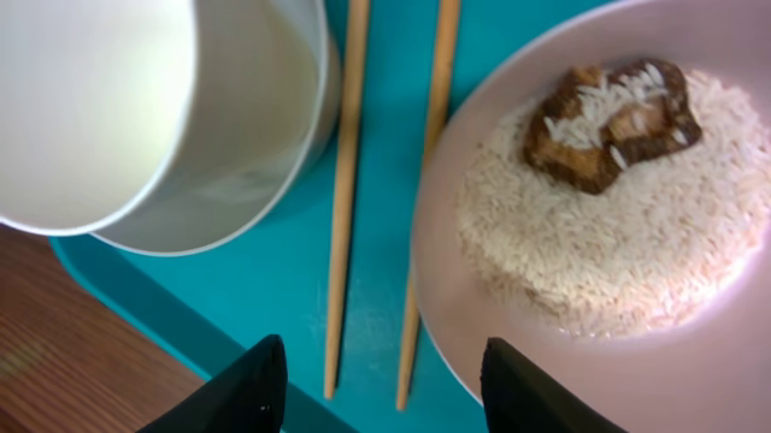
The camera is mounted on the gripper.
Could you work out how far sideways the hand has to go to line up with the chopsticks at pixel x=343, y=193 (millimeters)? For the chopsticks at pixel x=343, y=193: 15 mm to the left.
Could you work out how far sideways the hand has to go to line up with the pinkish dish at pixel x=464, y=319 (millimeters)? For the pinkish dish at pixel x=464, y=319: 27 mm to the right.
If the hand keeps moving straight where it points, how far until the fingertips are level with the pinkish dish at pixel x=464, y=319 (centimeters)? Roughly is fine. 3 cm.
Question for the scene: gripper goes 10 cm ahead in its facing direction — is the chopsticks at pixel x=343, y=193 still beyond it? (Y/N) N.
